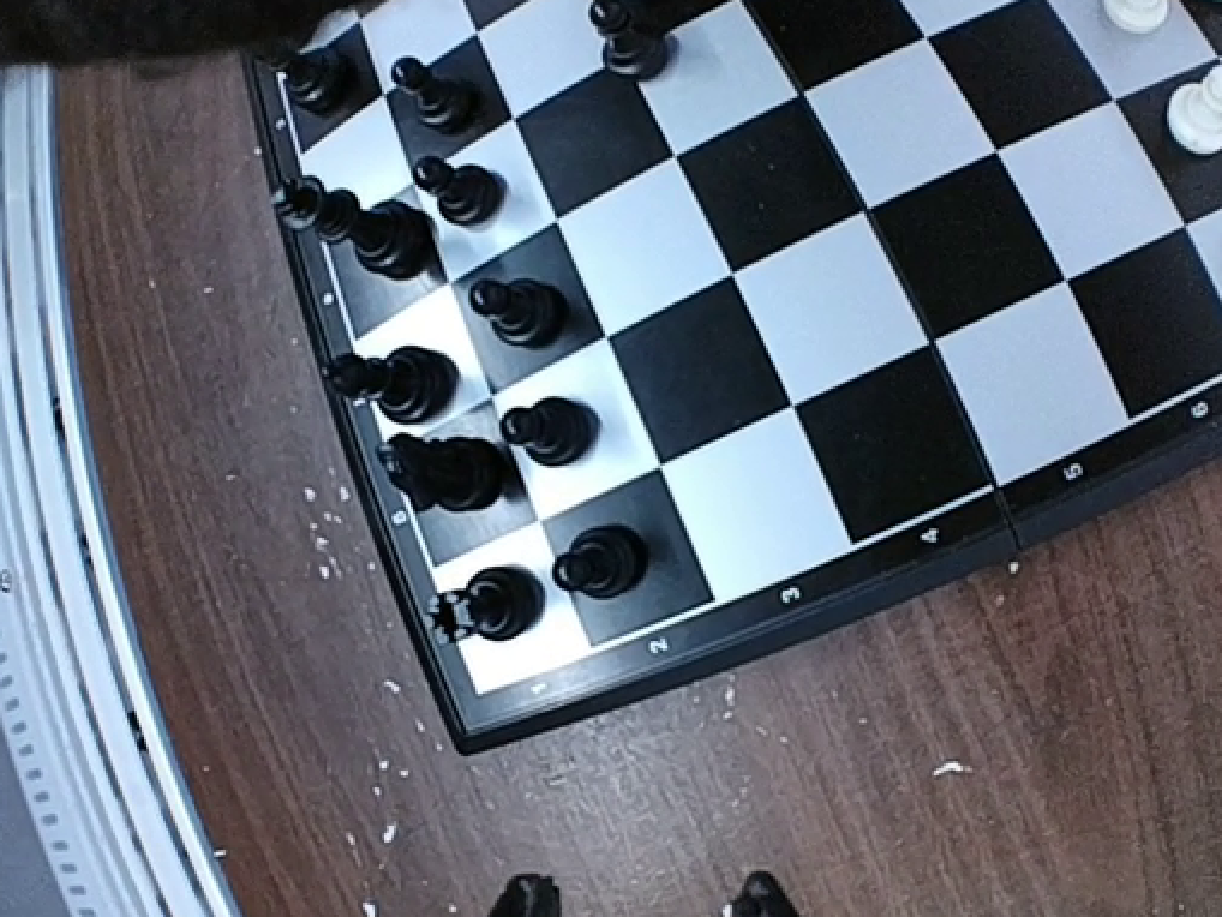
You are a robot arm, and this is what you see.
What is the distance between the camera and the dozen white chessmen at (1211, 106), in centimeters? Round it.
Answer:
12 centimeters
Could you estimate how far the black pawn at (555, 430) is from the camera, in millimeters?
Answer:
178 millimeters
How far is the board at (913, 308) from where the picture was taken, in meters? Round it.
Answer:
0.16 meters
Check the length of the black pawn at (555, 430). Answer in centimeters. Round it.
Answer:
2 centimeters
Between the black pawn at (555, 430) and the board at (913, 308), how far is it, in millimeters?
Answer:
81 millimeters
